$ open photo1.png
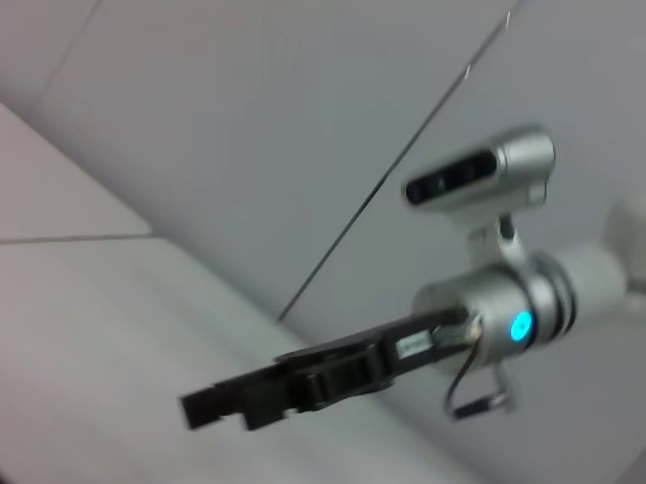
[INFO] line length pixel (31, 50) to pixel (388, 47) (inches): 15.8
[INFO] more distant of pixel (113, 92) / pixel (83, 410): pixel (113, 92)
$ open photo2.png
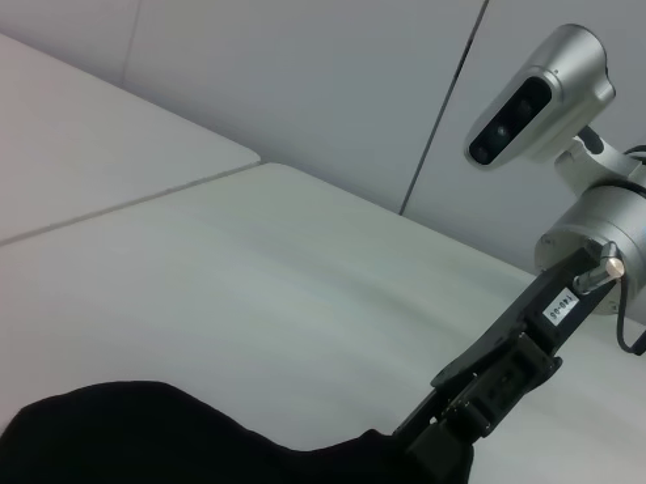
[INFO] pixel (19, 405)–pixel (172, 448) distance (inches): 3.1
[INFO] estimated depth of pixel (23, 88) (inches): 32.6
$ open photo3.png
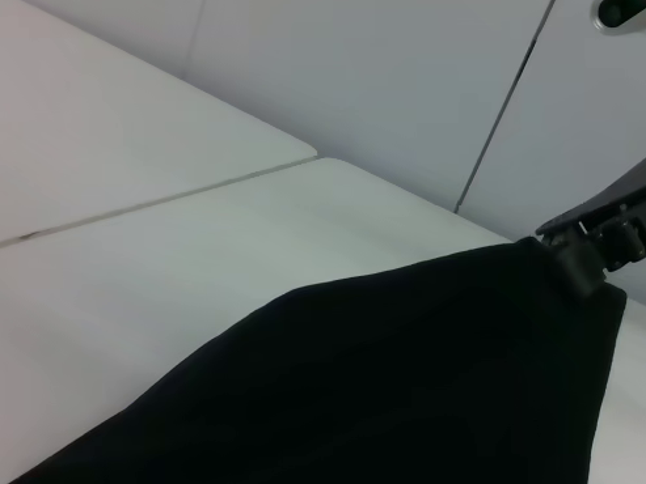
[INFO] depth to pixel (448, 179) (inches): 34.9
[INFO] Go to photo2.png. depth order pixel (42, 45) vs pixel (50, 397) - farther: pixel (42, 45)
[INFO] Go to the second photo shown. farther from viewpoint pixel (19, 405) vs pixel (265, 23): pixel (265, 23)
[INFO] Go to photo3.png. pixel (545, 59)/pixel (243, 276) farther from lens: pixel (545, 59)
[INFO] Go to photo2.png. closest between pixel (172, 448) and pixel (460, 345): pixel (172, 448)
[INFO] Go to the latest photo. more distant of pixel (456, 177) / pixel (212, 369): pixel (456, 177)
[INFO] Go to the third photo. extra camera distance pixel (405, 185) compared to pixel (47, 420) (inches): 21.4
